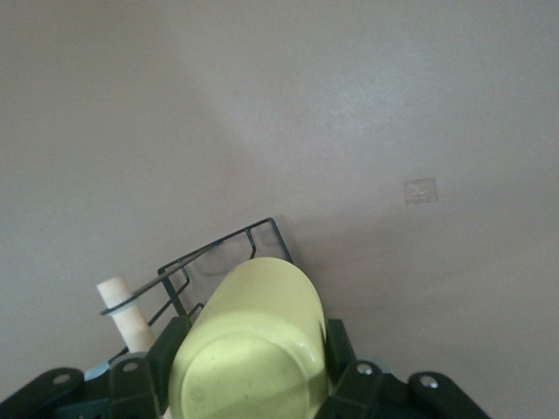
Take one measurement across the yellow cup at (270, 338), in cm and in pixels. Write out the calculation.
True size ≈ 5.4 cm
Edge pixels: (186, 338), (324, 338)
Size in the image = 324 − 186 = 138 px
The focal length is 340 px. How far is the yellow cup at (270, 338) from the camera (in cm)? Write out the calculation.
Depth = focal length × true size ÷ size in the image = 340 × 5.4 ÷ 138 = 13.3 cm
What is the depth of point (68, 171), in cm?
35.8
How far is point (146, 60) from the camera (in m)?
0.337
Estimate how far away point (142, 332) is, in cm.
17.7
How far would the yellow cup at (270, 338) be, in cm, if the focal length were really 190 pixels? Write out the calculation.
Depth = focal length × true size ÷ size in the image = 190 × 5.4 ÷ 138 = 7.4 cm
